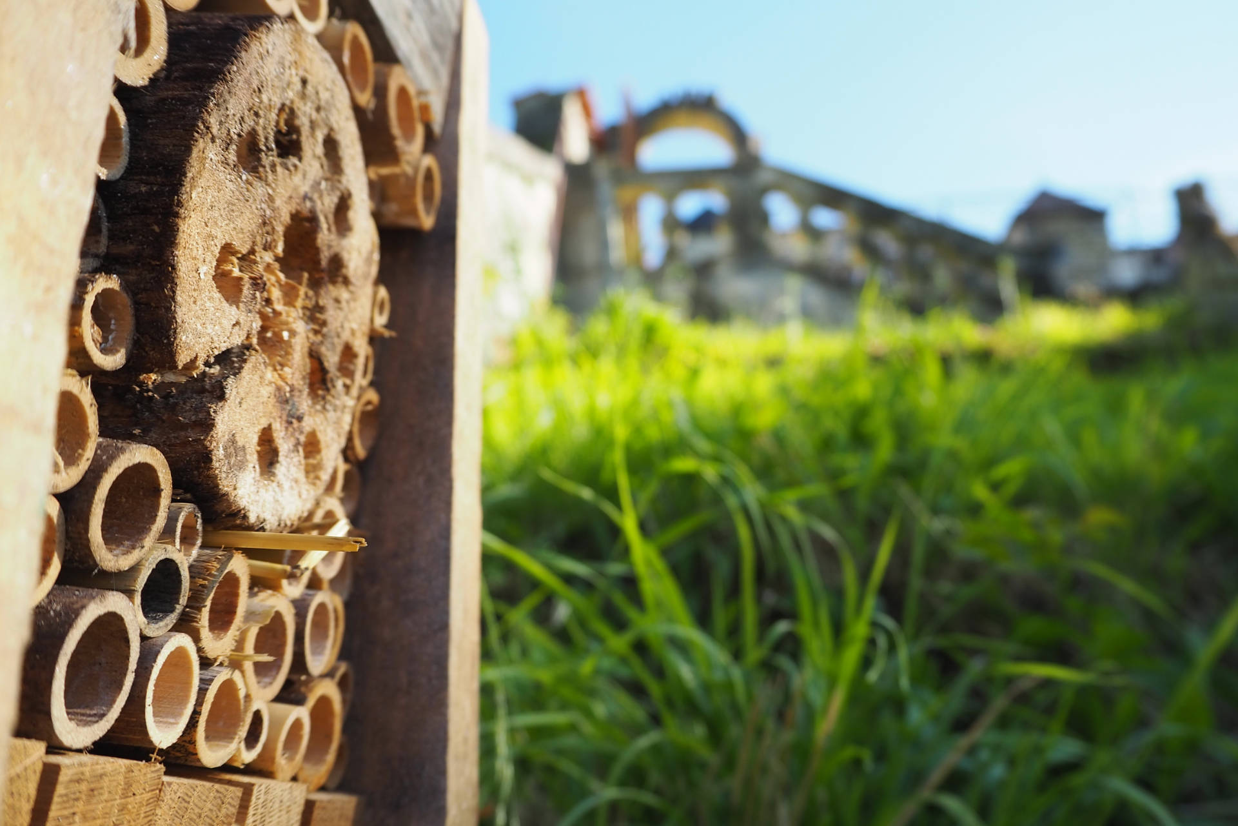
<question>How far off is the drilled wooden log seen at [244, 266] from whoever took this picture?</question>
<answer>0.243 m</answer>
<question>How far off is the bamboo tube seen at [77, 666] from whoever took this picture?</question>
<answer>0.207 m</answer>
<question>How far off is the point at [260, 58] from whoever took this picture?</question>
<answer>0.235 m</answer>
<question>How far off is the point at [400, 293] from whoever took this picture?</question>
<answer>0.320 m</answer>
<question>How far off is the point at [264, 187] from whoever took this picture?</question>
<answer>0.243 m</answer>
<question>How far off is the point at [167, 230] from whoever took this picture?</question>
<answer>0.214 m</answer>
